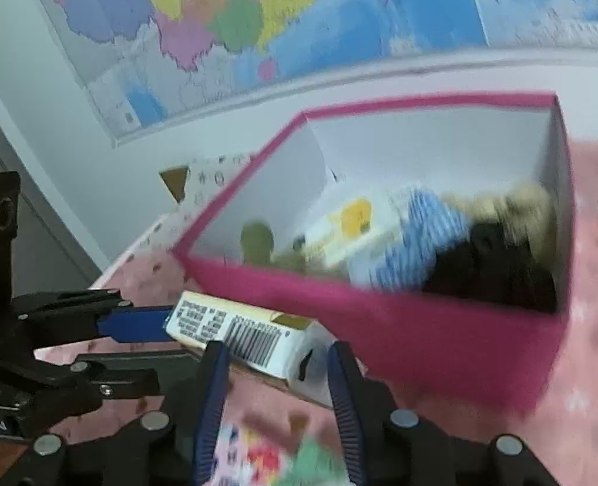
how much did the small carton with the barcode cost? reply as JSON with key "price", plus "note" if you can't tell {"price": null, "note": "can't tell the price from the photo"}
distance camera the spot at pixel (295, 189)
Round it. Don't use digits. forty-two centimetres
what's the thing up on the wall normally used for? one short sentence It's a map, normally used for looking up places and geography.
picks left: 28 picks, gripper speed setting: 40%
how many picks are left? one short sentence There are 28 picks left.
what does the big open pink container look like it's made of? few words Cardboard, by the look of it.
